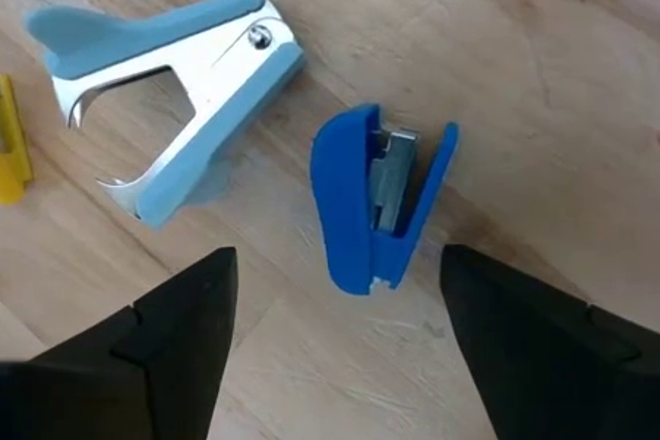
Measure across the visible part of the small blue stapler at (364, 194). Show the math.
Actual size ≈ 3.2 cm
Edge pixels: (332, 278), (390, 131)
Size in the image = √((390 - 332)² + (278 - 131)²) = 158 px
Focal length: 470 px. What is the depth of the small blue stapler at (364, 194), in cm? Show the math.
Distance from the camera = focal length × actual size / size in the image = 470 × 3.2 / 158 = 9.5 cm
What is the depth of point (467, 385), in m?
0.112
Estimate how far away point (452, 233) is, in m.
0.104
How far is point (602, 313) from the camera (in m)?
0.071
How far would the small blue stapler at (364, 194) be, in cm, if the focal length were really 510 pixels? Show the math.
Distance from the camera = focal length × actual size / size in the image = 510 × 3.2 / 158 = 10.3 cm
